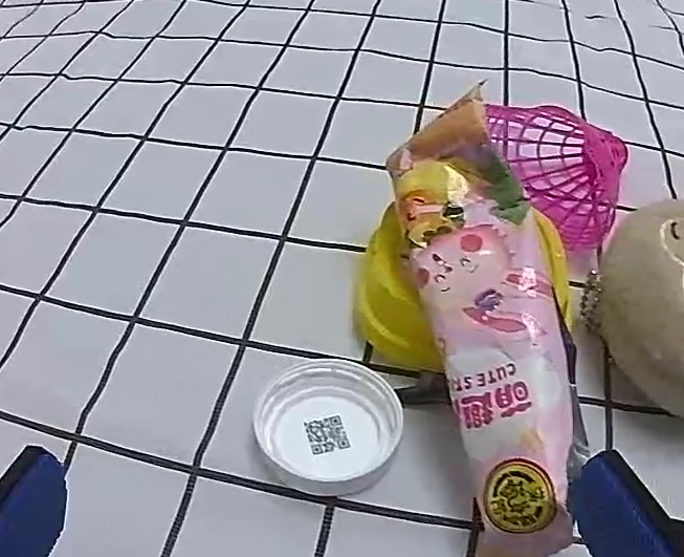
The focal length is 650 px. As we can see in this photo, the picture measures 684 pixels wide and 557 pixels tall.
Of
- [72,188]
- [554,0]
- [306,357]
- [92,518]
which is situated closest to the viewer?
[92,518]

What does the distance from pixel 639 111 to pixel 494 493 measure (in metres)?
0.232

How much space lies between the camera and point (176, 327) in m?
0.204

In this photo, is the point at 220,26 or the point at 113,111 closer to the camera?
the point at 113,111

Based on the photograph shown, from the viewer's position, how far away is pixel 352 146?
0.267 metres

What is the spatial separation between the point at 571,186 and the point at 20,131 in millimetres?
254

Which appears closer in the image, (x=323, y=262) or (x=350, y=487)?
(x=350, y=487)

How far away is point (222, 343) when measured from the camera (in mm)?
201

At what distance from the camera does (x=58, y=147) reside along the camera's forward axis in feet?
0.885

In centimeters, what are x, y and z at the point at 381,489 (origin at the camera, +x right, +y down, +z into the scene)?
(1.1, 5.7, 16.9)

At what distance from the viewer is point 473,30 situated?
0.340m

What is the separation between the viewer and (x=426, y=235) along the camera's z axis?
17.4cm

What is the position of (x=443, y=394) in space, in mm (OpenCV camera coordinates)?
(30, 34, 184)

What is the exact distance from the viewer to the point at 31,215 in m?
0.240

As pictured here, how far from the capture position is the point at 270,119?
28.1 centimetres

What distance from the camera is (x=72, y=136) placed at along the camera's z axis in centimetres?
27.5

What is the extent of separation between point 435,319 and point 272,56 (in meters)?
0.208

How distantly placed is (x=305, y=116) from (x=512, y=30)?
0.149 metres

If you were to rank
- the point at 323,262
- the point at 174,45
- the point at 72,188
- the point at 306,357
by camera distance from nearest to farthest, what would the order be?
the point at 306,357
the point at 323,262
the point at 72,188
the point at 174,45

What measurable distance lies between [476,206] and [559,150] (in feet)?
0.361

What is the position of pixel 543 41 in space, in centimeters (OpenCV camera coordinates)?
(11.5, -13.4, 33.6)

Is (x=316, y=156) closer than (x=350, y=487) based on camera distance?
No

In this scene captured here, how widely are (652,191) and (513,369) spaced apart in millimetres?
152
